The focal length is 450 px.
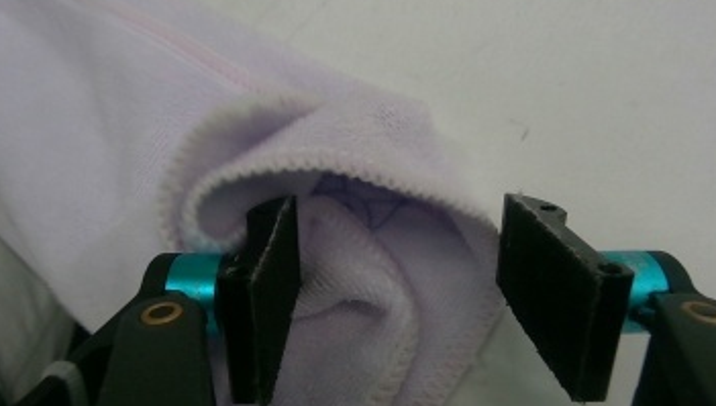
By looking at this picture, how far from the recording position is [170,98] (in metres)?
0.152

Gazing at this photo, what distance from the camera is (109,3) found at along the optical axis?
0.611 ft

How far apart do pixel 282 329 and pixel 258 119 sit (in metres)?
0.070

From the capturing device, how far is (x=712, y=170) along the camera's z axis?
0.118 metres

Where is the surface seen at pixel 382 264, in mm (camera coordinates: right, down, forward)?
(5, 14, 98)

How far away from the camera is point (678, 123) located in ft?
0.414

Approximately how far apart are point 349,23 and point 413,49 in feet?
0.096

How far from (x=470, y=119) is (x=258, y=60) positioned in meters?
0.080

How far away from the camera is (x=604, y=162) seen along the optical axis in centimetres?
12.4

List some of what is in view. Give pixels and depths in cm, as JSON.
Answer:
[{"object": "towel", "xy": [74, 100], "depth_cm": 16.5}]

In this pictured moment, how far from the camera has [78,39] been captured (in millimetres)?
178

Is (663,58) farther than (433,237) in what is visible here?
Yes

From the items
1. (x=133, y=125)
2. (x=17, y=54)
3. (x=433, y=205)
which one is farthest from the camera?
(x=17, y=54)

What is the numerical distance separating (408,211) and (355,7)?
0.105 meters

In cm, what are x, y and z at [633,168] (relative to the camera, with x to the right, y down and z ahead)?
(7.6, -0.9, 12.2)

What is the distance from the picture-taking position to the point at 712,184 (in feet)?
0.381

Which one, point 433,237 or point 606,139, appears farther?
point 606,139

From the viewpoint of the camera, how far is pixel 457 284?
0.097 metres
